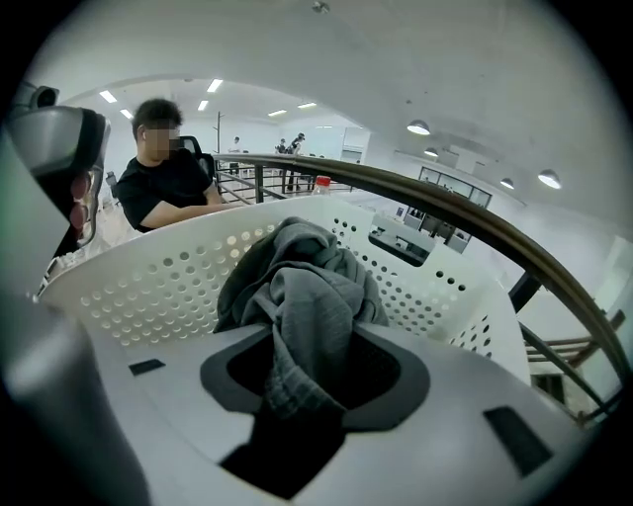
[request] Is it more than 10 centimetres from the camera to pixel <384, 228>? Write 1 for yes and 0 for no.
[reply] 1
